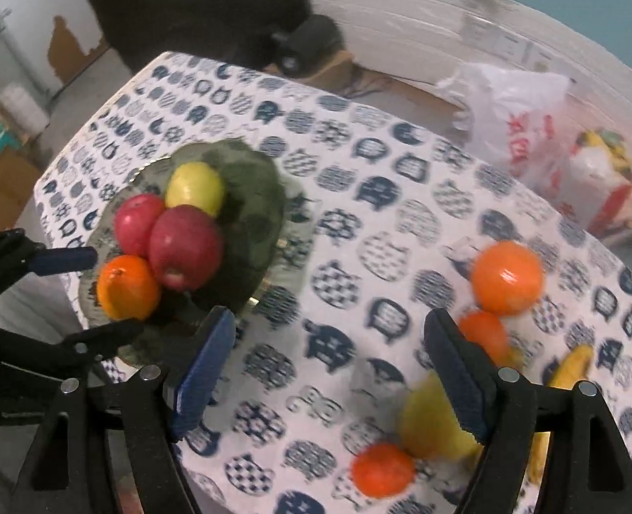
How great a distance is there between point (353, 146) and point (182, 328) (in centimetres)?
25.2

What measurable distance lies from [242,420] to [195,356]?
0.167m

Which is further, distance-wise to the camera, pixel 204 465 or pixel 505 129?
pixel 505 129

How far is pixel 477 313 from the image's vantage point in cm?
20.9

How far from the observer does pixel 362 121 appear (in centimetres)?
31.0

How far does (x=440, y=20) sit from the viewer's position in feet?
1.763

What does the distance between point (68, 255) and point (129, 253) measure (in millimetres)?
107

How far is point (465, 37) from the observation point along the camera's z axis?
53.2 centimetres

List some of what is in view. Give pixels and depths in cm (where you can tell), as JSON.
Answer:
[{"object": "green glass plate", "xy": [253, 192]}, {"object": "yellow pear", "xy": [193, 187], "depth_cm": 27.2}, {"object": "yellow-green pear", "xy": [426, 428], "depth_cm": 16.5}, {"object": "orange", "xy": [126, 287], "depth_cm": 23.6}]

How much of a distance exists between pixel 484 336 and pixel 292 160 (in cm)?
25.9

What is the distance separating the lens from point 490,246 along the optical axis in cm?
21.6

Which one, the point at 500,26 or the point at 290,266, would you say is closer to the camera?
the point at 290,266

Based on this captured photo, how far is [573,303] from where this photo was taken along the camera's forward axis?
0.213 m

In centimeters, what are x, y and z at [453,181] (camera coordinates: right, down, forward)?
(13.4, -7.2, 26.9)

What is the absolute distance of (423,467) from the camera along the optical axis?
19.8 cm

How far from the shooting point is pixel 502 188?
254mm

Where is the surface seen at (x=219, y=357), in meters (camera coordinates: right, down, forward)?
(-0.034, 0.036, 0.100)

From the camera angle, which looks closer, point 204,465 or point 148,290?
point 204,465
